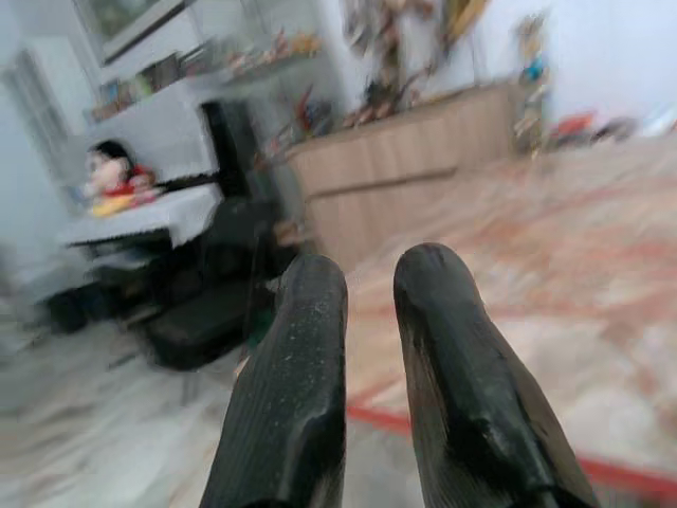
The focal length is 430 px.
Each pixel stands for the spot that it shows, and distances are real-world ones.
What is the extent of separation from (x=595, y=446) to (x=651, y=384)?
63mm

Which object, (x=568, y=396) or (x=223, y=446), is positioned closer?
(x=223, y=446)

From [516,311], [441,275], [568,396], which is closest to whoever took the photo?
[441,275]

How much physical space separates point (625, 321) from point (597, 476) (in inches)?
5.45

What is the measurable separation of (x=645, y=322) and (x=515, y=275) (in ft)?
0.455

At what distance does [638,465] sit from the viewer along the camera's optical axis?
8.41 inches

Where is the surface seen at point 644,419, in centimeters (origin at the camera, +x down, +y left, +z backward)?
(9.2, -16.8, -23.6)

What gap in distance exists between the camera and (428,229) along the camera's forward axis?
0.686m

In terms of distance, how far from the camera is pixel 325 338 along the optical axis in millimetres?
67

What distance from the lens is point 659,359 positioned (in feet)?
0.901

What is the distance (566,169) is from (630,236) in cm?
39.0

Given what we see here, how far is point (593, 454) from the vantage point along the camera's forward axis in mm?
225

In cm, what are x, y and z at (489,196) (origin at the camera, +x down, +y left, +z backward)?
(-10.4, -26.6, -76.8)

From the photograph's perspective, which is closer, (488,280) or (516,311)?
(516,311)

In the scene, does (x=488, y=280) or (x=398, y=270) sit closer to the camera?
(x=398, y=270)

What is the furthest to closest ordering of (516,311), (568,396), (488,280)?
(488,280) > (516,311) > (568,396)

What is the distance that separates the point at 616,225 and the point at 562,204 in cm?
12.8

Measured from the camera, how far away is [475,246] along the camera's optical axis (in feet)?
1.810

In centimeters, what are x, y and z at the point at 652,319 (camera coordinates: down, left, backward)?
(4.8, -23.0, -31.4)

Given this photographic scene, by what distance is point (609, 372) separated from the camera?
276 mm

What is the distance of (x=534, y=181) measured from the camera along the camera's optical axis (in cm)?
77.9

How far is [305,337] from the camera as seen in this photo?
6.7 cm

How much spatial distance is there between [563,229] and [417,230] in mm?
227
